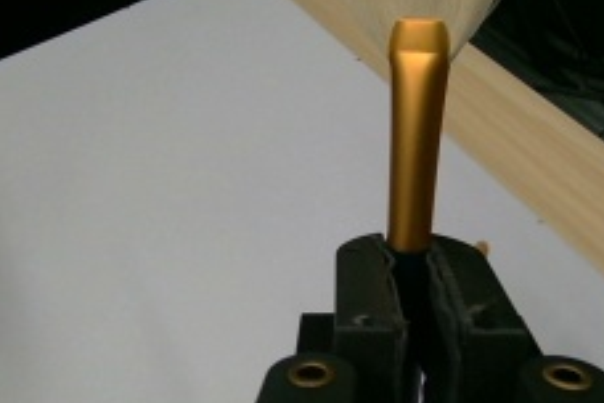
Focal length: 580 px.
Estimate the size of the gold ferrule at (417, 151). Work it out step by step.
Physical size: about 3.7 cm
Edges: (416, 250), (420, 20)
Apparent size = sqrt((420 - 416)^2 + (250 - 20)^2) = 230 px
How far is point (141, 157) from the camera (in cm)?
41.5
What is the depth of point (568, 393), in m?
0.066
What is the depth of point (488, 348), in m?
0.074
